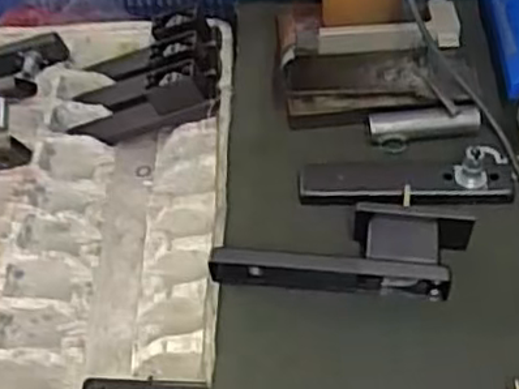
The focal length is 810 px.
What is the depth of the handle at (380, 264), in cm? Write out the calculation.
Edge pixels: (210, 254), (450, 270)
True span ≈ 17.4 cm
Apparent span = sqrt((450 - 210)^2 + (270 - 254)^2) = 241 px
Depth = focal length * true span / apparent span = 810 * 17.4 / 241 = 58.5 cm
